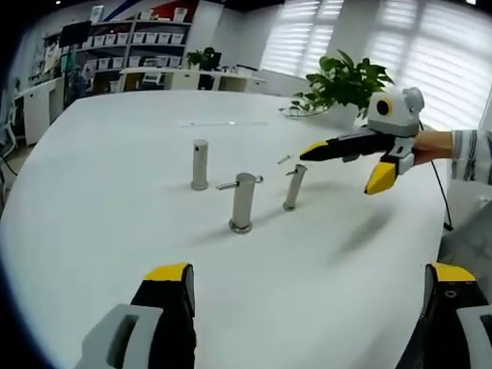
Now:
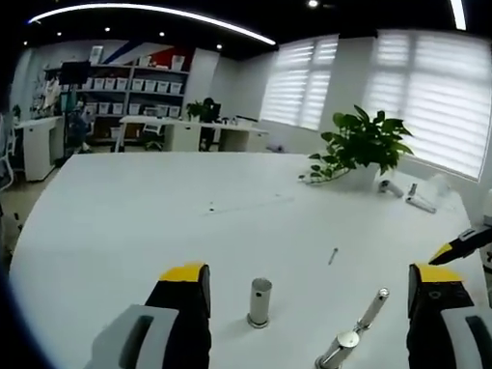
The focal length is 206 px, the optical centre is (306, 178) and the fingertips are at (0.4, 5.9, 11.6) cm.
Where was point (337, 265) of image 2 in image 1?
[286, 165]
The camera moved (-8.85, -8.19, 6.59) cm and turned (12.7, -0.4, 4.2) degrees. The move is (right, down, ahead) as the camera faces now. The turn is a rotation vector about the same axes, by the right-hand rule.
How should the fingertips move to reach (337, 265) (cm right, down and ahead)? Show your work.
Same point in image 1: (286, 165)
Lens distortion: too large to triangulate
Estimated depth: about 32.8 cm
Right of the camera: about 5.3 cm
Down from the camera: about 14.9 cm
From the fingertips = (right, down, depth) - fingertips = (5.3, 14.9, 32.8) - (0.4, 5.9, 11.6) = (4.9, 9.0, 21.2) cm
Would closing now pinch that exact spot? no
